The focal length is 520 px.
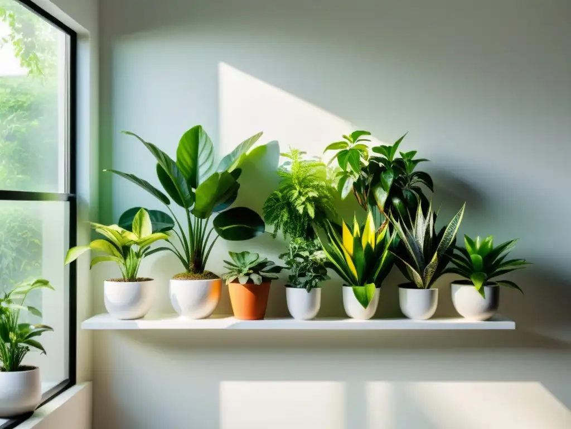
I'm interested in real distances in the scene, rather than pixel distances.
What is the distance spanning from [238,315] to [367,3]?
1.64m

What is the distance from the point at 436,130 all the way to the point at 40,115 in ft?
5.99

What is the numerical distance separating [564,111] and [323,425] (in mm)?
1943

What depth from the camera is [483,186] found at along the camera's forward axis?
101 inches

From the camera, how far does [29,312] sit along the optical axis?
2.09m

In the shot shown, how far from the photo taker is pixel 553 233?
2.56 meters

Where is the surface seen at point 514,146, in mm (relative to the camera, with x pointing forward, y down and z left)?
(2572, -335, -1133)

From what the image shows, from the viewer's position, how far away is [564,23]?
2562mm

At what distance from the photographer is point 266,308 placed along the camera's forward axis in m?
2.51

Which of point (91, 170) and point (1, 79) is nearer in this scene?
point (1, 79)

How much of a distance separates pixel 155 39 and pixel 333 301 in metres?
1.57

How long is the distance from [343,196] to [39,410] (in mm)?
1541

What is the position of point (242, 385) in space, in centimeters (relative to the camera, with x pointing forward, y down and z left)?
(254, 84, 21)

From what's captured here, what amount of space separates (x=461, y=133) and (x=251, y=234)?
1.15 m

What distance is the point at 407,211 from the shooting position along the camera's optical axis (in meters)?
2.36

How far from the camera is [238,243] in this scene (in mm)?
2557

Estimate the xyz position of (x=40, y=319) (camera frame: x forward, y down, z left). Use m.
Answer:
(2.18, 0.44, 1.03)

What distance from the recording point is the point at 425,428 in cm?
254

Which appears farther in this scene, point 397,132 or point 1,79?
point 397,132

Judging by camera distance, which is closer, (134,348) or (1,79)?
(1,79)

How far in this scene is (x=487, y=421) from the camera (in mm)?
2545
